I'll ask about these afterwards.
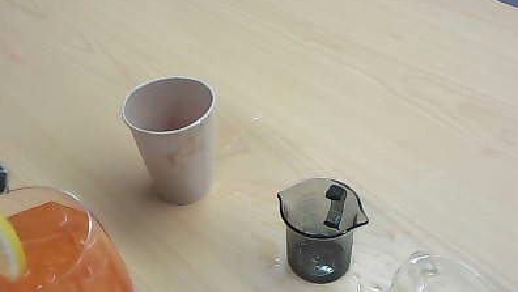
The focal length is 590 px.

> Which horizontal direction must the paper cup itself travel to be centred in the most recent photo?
right
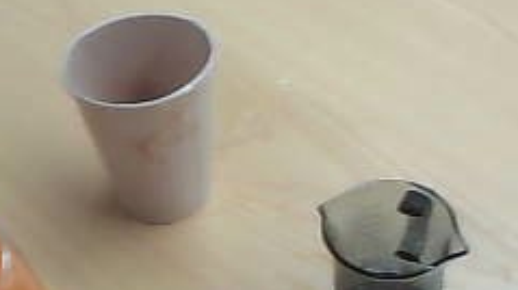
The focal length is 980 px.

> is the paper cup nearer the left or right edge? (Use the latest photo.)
left
